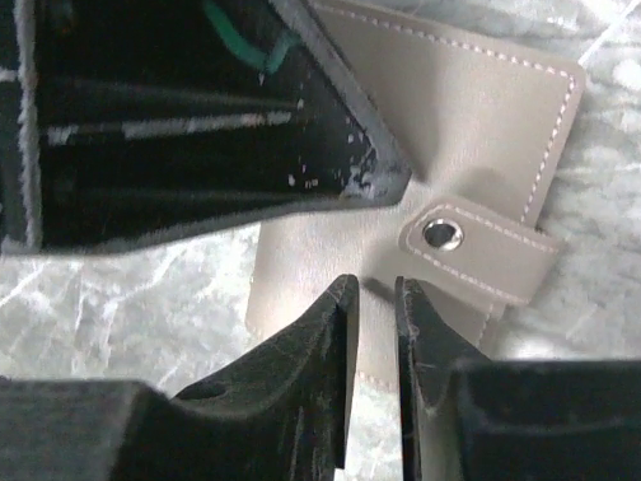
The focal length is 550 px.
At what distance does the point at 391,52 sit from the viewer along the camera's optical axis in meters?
0.14

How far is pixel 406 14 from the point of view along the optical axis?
0.477ft

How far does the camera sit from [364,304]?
0.16 meters

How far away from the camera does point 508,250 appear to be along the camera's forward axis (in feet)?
0.46

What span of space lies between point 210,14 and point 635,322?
0.450 feet

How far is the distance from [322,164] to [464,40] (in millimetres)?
52

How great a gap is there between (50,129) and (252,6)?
37mm

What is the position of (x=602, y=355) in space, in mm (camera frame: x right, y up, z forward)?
(84, -35, 156)

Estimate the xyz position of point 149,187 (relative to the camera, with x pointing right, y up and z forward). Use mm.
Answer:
(-31, 10, 108)

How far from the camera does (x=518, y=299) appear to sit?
144 millimetres

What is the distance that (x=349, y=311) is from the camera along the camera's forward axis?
13.9 cm

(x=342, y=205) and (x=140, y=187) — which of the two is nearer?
(x=140, y=187)

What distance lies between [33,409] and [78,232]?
2.63 inches

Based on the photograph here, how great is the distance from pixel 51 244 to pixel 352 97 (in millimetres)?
59

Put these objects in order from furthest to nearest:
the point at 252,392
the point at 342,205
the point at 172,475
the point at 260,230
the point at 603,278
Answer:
the point at 260,230, the point at 603,278, the point at 342,205, the point at 252,392, the point at 172,475

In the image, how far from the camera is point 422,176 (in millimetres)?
143

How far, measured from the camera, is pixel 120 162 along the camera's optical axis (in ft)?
0.34

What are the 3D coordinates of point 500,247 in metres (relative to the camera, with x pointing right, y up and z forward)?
(0.047, -0.002, 0.140)

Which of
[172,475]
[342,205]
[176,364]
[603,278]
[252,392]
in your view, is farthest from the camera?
[176,364]

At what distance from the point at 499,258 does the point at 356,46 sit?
6.8 cm

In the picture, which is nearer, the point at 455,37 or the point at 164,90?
the point at 164,90

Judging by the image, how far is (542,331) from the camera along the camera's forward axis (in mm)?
161
